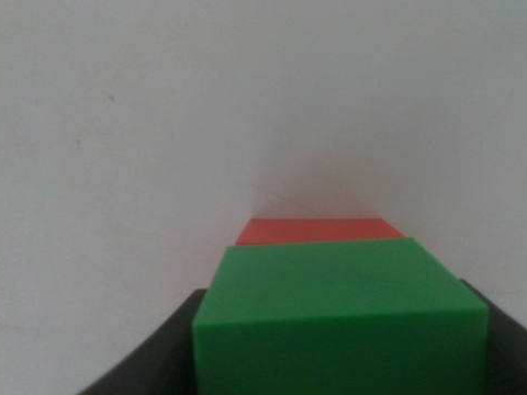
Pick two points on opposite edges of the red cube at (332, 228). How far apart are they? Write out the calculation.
Real size: about 5.5 cm
Endpoints: (241, 232), (391, 226)
Size in the image = sqrt((391 - 241)^2 + (232 - 226)^2) = 150 px
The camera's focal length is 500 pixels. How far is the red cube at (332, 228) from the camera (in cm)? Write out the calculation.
Distance = focal length * real size / size in the image = 500 * 5.5 / 150 = 18.3 cm
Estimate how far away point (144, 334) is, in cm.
18.3
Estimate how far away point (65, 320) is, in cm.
17.9
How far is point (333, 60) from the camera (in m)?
0.182
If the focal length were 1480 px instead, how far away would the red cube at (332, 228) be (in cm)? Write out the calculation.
Distance = focal length * real size / size in the image = 1480 * 5.5 / 150 = 54.3 cm
